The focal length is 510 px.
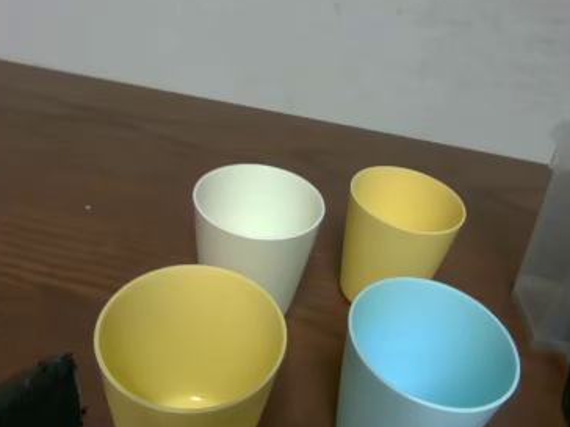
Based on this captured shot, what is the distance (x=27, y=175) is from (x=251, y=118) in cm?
24.7

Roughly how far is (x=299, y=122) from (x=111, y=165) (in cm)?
22.5

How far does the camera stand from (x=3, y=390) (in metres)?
0.079

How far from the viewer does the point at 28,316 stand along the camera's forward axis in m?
0.312

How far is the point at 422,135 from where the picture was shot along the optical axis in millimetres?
585

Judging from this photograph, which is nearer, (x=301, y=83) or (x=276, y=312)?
(x=276, y=312)

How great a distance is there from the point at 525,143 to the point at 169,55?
0.420 m

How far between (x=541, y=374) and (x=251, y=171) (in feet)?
0.847

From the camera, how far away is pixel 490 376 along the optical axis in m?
0.235

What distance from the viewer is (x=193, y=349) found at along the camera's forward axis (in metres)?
0.260

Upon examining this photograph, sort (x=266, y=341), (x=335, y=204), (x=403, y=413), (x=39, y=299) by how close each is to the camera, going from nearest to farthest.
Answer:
(x=403, y=413)
(x=266, y=341)
(x=39, y=299)
(x=335, y=204)

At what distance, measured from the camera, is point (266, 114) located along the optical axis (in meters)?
0.596

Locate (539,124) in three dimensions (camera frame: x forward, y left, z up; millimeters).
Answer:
(555, -287, 101)

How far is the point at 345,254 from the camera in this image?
345mm

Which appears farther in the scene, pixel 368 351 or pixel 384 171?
pixel 384 171

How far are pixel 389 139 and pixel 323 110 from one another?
0.084 meters

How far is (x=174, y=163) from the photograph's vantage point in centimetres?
48.0

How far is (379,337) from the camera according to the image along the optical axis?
0.883ft

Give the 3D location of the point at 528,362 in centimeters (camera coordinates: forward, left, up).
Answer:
(32.5, -15.9, -9.7)

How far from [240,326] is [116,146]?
0.999 ft

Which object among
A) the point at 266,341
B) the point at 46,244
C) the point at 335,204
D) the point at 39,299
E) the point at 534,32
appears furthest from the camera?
the point at 534,32

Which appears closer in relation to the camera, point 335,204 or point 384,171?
point 384,171

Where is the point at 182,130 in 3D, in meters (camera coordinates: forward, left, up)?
(0.537, 0.107, 0.087)
